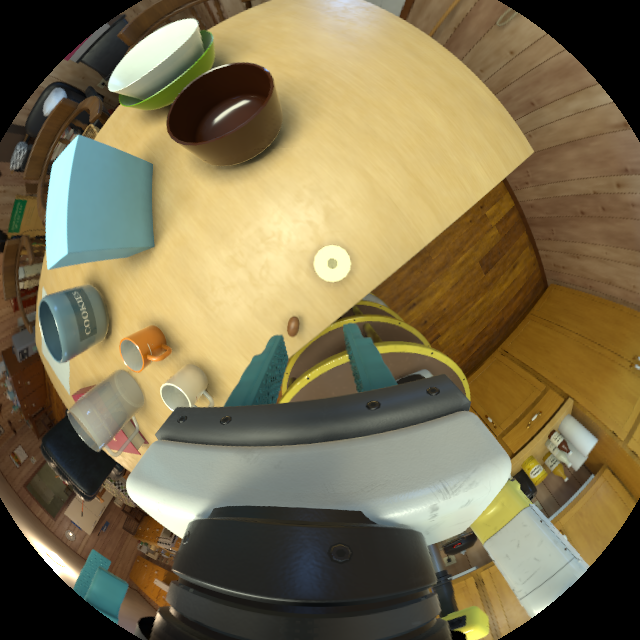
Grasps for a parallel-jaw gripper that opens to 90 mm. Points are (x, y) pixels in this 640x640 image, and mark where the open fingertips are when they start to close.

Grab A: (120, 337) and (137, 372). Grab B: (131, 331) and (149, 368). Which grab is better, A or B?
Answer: B

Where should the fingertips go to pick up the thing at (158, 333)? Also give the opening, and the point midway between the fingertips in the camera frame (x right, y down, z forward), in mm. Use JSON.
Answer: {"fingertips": [[133, 329], [152, 367]], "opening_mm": 90, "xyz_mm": [-369, 60, 354]}

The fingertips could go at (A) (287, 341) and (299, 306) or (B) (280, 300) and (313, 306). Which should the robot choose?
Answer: A

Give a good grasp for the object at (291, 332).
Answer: [[281, 325], [306, 324]]

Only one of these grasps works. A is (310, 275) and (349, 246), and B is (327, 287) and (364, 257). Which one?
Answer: A

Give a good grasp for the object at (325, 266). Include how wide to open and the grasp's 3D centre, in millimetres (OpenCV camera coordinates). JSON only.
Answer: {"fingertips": [[318, 245], [346, 281]], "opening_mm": 79, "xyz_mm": [22, -98, 374]}

